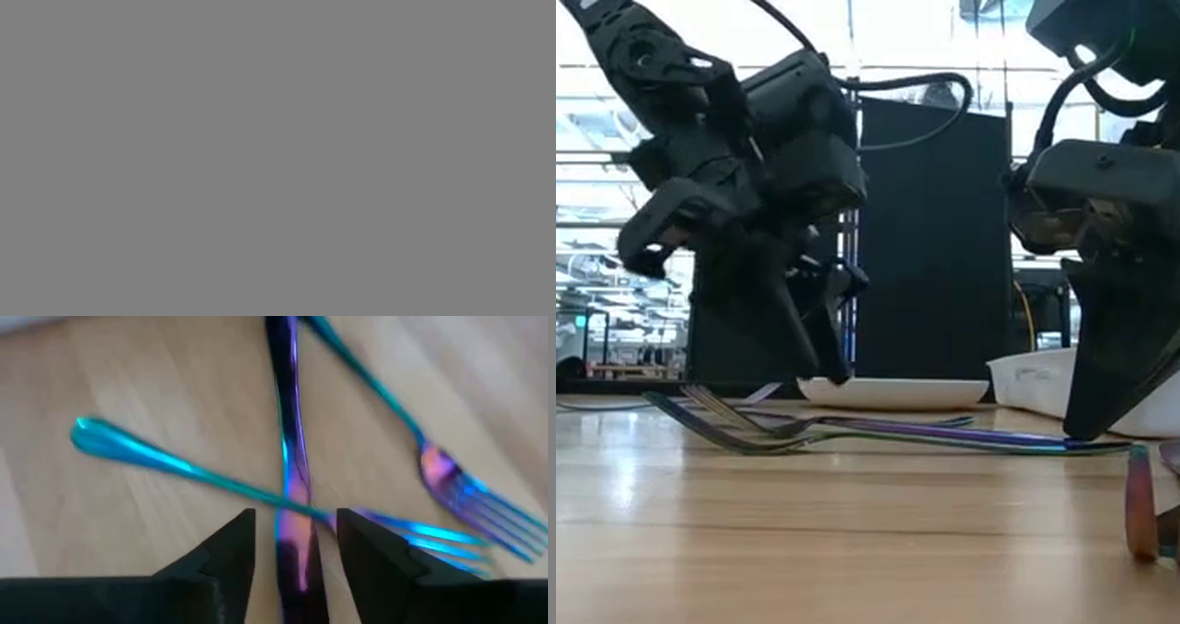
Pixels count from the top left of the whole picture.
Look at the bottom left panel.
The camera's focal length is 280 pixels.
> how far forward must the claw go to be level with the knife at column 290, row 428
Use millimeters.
approximately 48 millimeters
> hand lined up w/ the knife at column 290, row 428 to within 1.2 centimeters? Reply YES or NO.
NO
